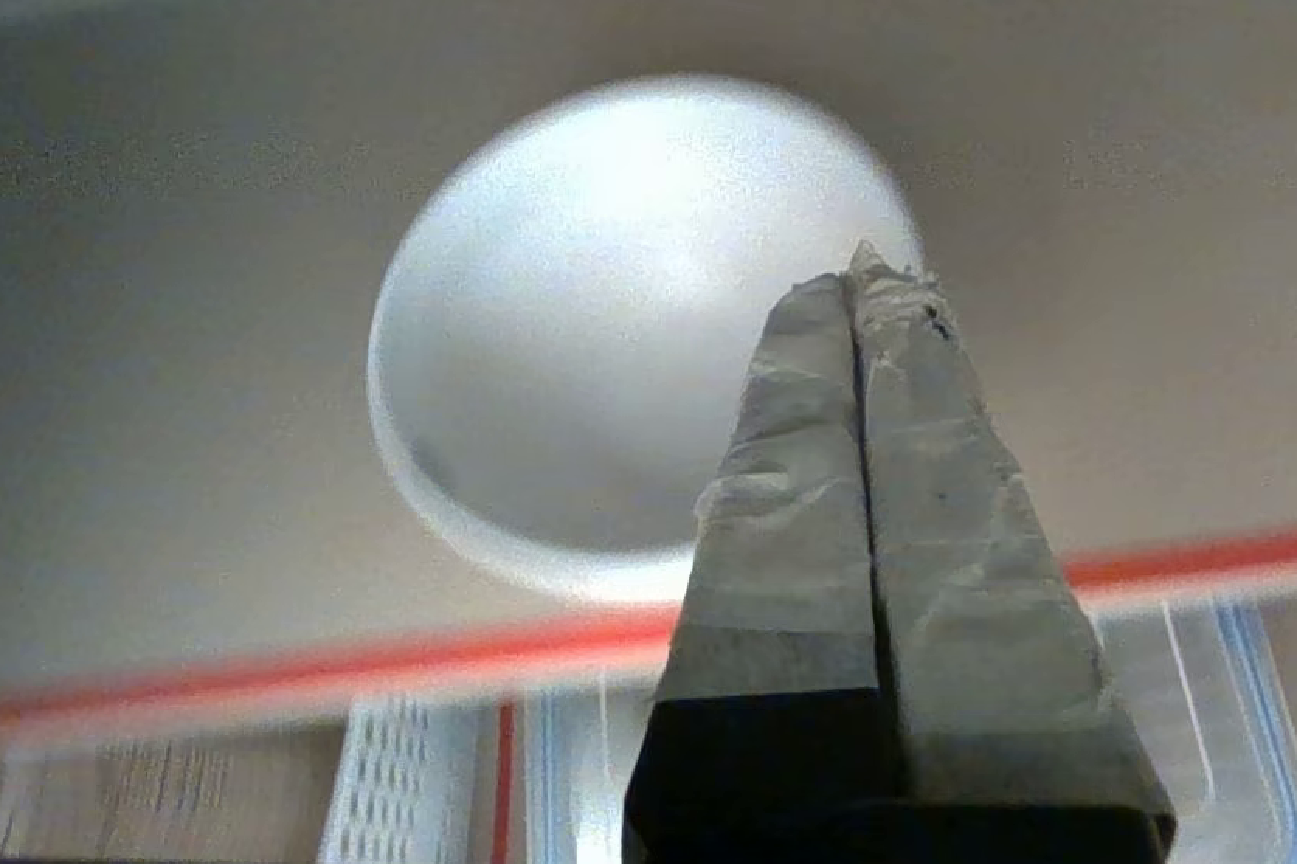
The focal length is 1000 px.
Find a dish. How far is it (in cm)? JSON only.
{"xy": [593, 304], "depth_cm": 25.9}
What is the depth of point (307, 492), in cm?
27.0
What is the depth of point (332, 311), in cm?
29.9
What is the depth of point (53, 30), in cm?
37.1
